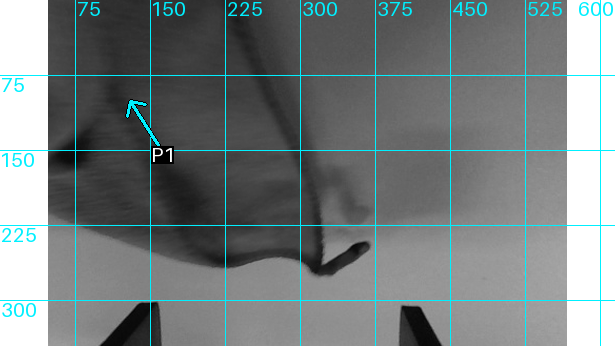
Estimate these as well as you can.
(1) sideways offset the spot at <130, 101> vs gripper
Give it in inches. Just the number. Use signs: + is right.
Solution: -2
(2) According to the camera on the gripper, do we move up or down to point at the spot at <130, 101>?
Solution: up
